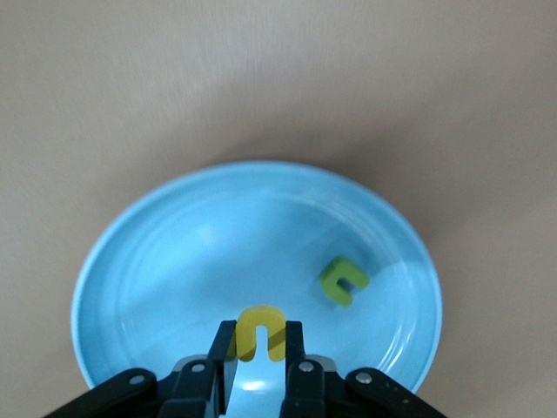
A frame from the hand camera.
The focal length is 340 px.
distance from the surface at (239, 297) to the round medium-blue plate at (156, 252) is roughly 5.4 centimeters
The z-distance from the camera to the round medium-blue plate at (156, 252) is 18.5 centimeters.
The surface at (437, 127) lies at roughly 17.8 centimeters from the camera.
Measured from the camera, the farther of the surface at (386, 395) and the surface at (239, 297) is the surface at (239, 297).
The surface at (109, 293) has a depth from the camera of 18.3 centimeters.
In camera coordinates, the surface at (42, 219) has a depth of 18.1 centimeters.
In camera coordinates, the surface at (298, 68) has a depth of 16.5 centimeters.
